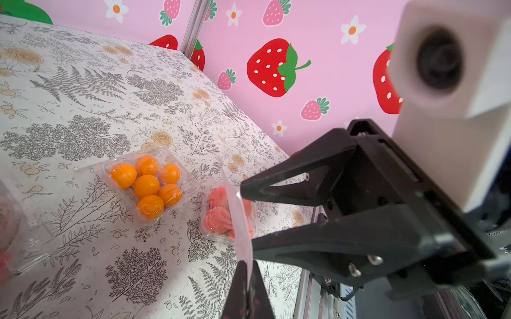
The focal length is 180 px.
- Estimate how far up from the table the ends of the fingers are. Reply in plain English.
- The drop is 169 millimetres.
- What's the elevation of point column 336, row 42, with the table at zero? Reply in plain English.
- Its height is 324 millimetres.
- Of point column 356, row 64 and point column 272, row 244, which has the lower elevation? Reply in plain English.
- Point column 272, row 244 is lower.
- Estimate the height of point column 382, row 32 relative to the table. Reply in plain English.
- It's 398 millimetres up.
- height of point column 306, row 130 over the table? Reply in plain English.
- It's 90 millimetres up.
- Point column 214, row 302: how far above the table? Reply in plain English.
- It's 0 millimetres up.
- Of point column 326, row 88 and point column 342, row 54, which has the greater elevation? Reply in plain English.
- It's point column 342, row 54.
